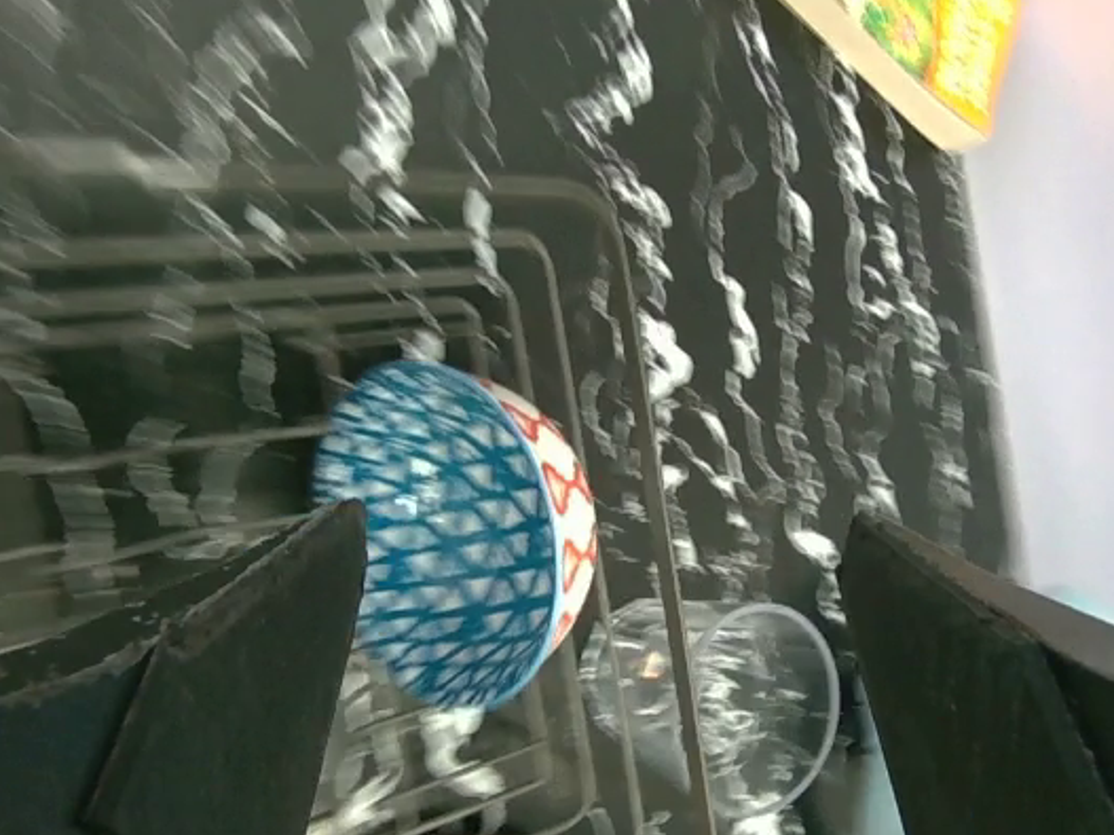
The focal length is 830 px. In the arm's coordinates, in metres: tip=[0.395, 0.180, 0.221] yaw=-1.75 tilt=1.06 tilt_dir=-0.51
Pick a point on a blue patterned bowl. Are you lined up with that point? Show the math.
Blue patterned bowl: pixel (459, 614)
Going straight down, the gripper lands at: (385, 519)
Offset right in the image ≈ 0.021 m
Offset up in the image ≈ -0.030 m
Image right, in the arm's axes = (cos(yaw), sin(yaw)) = (cos(-1.75), sin(-1.75)) = (-0.178, -0.984)
Image up, in the arm's axes = (-sin(yaw), cos(yaw)) = (0.984, -0.178)
Move = offset right × image right + offset up × image up = 0.021 × (-0.178, -0.984) + (-0.030) × (0.984, -0.178) = (-0.033, -0.015) m
Target = tip + move = (0.395, 0.180) + (-0.033, -0.015) = (0.362, 0.165) m
Length of the move = √((-0.033)² + (-0.015)²) = 0.036 m
Lined up (within 0.02 m)? 0.036 ≥ 0.02, so no
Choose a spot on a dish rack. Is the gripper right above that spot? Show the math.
Dish rack: pixel (136, 375)
Going straight down, the gripper lands at: (385, 519)
Offset right in the image ≈ -0.076 m
Offset up in the image ≈ 0.054 m
Image right, in the arm's axes = (cos(yaw), sin(yaw)) = (cos(-1.75), sin(-1.75)) = (-0.178, -0.984)
Image up, in the arm's axes = (-sin(yaw), cos(yaw)) = (0.984, -0.178)
Move = offset right × image right + offset up × image up = -0.076 × (-0.178, -0.984) + 0.054 × (0.984, -0.178) = (0.067, 0.065) m
Target = tip + move = (0.395, 0.180) + (0.067, 0.065) = (0.462, 0.245) m
Length of the move = √(0.067² + 0.065²) = 0.093 m
Lined up (within 0.02 m)? 0.093 ≥ 0.02, so no
